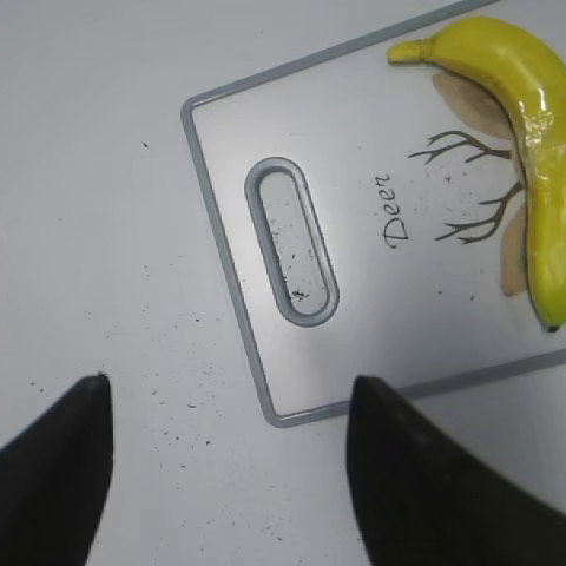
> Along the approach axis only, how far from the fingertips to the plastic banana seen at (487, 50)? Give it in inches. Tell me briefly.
About 9.6 inches.
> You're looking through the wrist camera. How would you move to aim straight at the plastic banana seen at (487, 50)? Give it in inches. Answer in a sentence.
Shift it 5.7 inches right and 2.8 inches up.
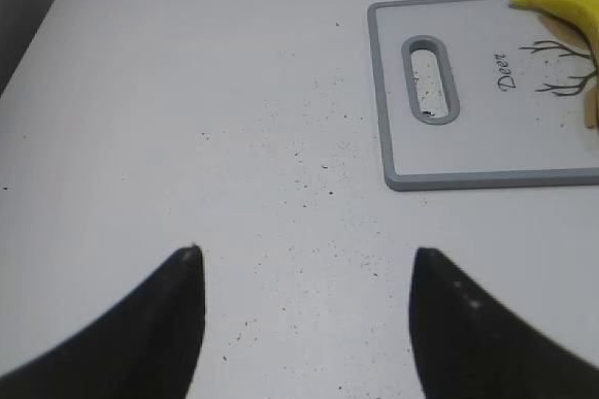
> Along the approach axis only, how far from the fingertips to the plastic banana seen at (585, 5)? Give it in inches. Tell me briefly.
About 14.2 inches.
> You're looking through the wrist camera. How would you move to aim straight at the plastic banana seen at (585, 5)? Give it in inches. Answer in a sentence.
Shift it 9.6 inches right and 1.4 inches up.
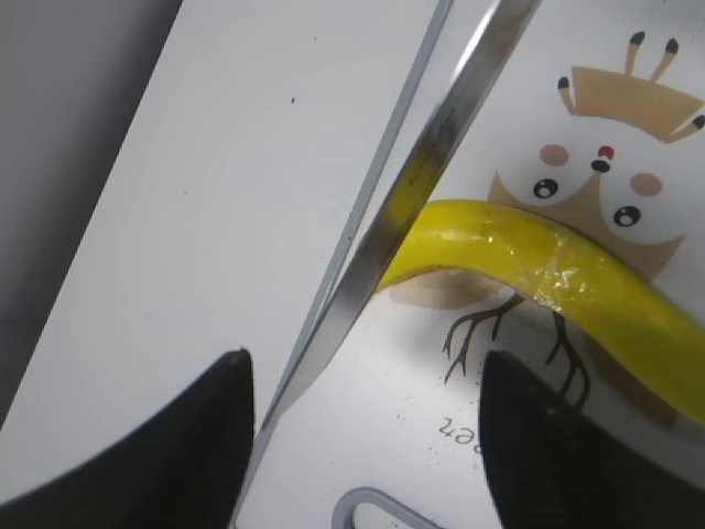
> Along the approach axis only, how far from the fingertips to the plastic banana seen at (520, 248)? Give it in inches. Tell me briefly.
About 4.7 inches.
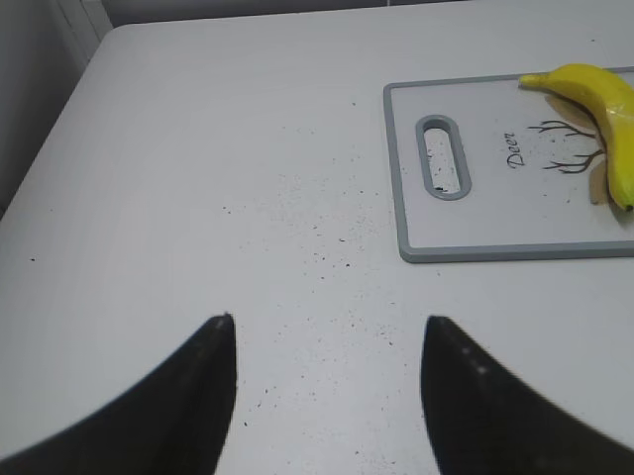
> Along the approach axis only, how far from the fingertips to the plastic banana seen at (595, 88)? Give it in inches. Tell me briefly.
About 14.1 inches.
